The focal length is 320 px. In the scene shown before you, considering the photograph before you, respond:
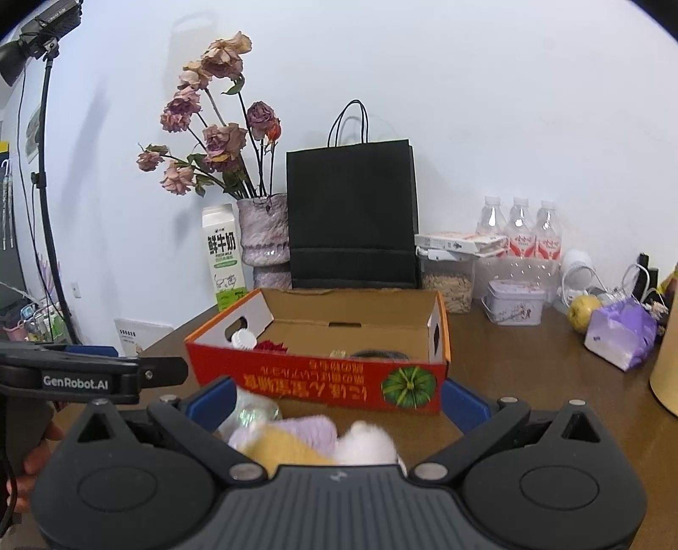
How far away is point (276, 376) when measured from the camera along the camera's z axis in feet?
1.168

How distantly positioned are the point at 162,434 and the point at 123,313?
132.8 cm

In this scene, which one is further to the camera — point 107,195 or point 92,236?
point 92,236

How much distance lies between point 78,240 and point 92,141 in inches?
18.55

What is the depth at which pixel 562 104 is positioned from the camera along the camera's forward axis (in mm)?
431

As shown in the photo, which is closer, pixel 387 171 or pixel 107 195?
pixel 387 171

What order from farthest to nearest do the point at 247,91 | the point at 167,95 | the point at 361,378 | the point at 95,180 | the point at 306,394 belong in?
the point at 95,180, the point at 167,95, the point at 247,91, the point at 306,394, the point at 361,378

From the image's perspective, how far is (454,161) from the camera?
567 mm

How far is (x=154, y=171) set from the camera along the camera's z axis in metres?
0.800

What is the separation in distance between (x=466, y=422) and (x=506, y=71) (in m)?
0.698

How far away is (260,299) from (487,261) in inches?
17.46

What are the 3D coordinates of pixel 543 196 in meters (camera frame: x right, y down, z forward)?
(0.422, -0.226, 0.527)

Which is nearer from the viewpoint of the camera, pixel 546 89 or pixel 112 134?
pixel 546 89

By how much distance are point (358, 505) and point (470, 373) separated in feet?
1.277

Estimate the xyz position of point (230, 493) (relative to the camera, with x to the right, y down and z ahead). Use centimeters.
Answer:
(-2.0, 3.4, 4.7)

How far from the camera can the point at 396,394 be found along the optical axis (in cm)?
32.5

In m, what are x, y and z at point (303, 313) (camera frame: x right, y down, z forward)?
(-0.067, 0.016, 0.576)

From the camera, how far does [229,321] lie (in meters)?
0.474

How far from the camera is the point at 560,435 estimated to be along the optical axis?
61mm

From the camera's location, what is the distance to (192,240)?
0.842m

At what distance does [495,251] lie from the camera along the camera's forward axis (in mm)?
477

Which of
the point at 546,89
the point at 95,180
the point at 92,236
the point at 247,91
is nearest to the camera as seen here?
the point at 546,89

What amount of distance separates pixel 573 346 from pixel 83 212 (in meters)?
1.666
